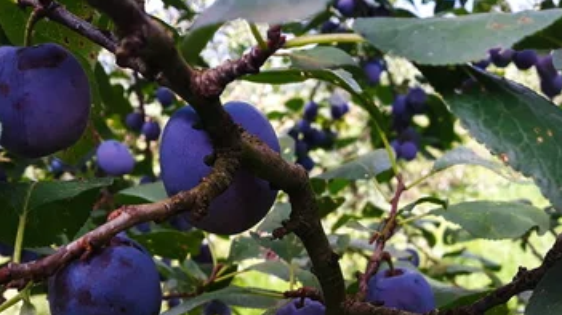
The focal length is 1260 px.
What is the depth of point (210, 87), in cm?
32.3
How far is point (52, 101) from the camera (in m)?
0.411
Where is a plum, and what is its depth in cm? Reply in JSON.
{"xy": [194, 168], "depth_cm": 37.2}
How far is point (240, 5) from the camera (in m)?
0.285
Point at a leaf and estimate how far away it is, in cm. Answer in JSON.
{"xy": [557, 155], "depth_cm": 32.2}
